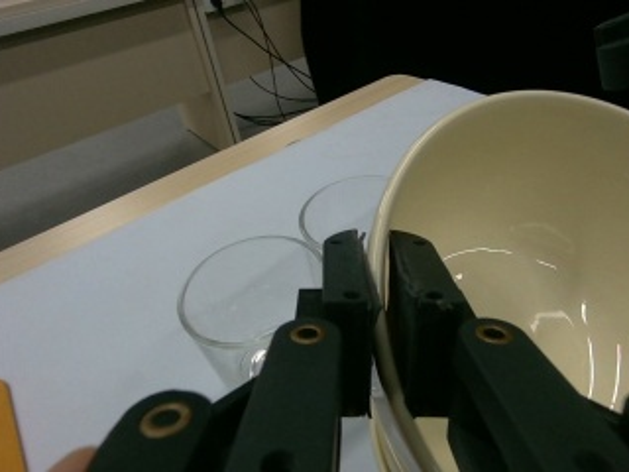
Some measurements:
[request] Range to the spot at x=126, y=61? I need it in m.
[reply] 1.484 metres.
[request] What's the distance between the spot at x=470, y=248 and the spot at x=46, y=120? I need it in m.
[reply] 1.611 metres.
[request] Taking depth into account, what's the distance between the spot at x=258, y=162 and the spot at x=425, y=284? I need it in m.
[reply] 0.426 metres.
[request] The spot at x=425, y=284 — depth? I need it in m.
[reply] 0.078 metres.
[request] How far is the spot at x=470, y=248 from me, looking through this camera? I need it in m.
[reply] 0.162 metres.
